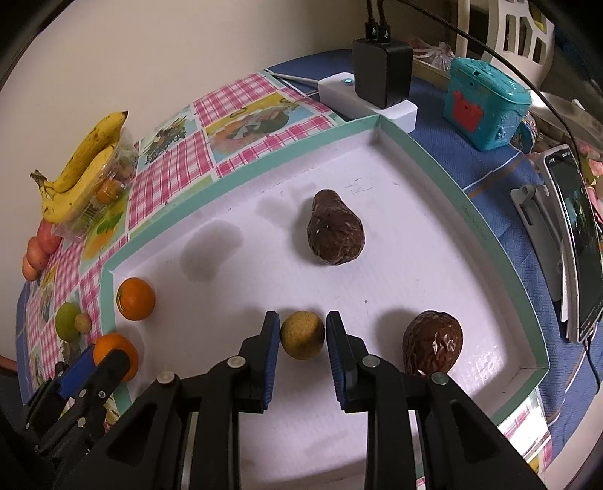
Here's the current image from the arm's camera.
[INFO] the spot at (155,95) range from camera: 26.1 cm
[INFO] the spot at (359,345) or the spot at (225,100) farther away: the spot at (225,100)
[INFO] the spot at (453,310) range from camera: 11.9 cm
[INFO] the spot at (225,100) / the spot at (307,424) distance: 39.6 cm
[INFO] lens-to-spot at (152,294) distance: 15.8 cm
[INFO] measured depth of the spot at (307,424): 11.2 cm
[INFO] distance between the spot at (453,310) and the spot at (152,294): 21.9 cm
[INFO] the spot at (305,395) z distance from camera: 12.0 cm
